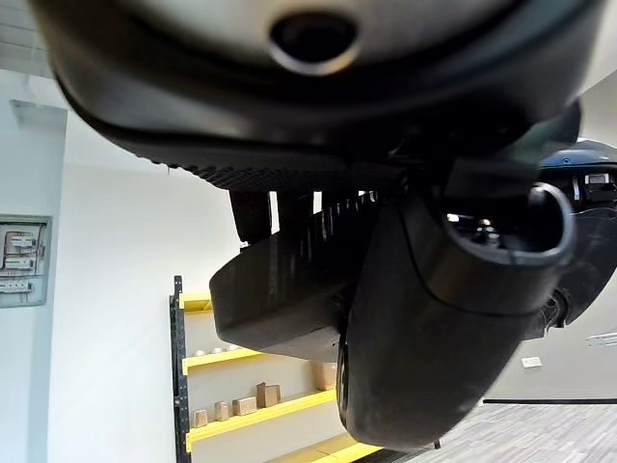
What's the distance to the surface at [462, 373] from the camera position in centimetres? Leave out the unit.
7.5
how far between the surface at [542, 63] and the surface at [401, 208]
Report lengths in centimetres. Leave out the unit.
3.5
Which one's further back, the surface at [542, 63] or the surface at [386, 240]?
surface at [386, 240]
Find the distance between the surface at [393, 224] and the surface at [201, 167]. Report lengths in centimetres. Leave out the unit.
4.7
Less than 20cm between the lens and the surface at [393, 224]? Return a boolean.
true
